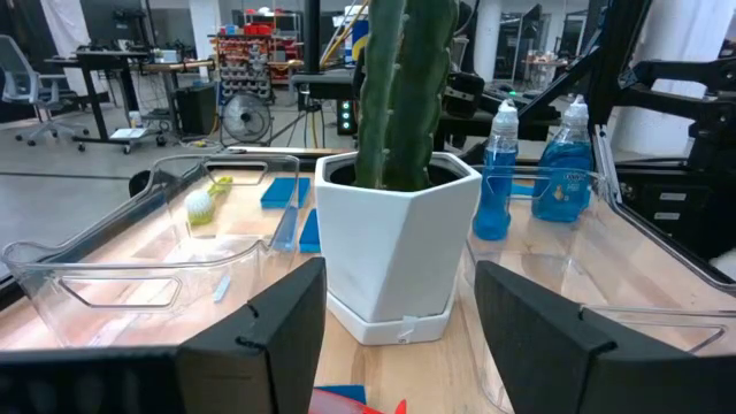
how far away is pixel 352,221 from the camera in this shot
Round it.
29 centimeters
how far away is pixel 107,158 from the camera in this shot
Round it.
297 centimeters
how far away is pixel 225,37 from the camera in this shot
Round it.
346 centimeters
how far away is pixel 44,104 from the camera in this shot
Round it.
336 centimeters
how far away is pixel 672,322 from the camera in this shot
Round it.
33 centimeters
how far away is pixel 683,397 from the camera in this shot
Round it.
4 centimeters
